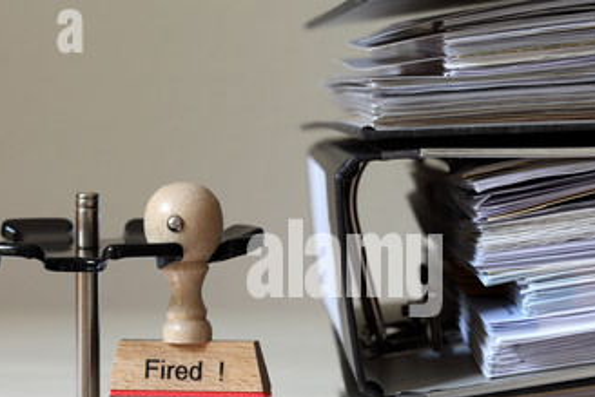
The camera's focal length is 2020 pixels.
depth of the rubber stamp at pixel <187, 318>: 66.3 centimetres.
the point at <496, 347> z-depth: 65.8 centimetres.
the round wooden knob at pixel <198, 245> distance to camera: 66.4 centimetres.
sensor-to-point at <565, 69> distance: 65.7 centimetres.
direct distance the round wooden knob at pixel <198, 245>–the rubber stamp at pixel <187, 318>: 2.4 centimetres.
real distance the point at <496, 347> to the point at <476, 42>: 10.0 centimetres.
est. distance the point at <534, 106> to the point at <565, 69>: 1.5 centimetres.
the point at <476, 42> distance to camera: 65.9 centimetres.
